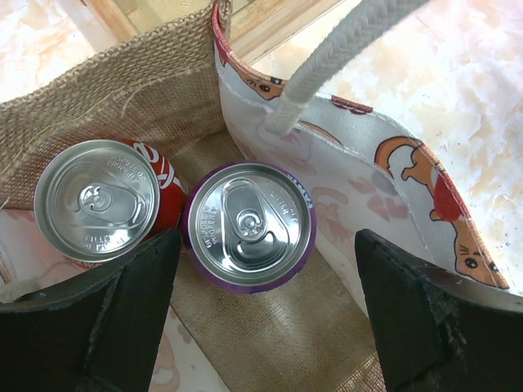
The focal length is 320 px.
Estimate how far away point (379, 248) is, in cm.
11.7
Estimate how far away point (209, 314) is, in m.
0.243
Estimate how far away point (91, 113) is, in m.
0.129
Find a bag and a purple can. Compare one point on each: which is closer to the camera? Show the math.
Bag: at (298, 336), depth: about 24.3 cm
Purple can: at (249, 216), depth: about 14.2 cm
Depths: 14.2 < 24.3
Closer to the camera: purple can
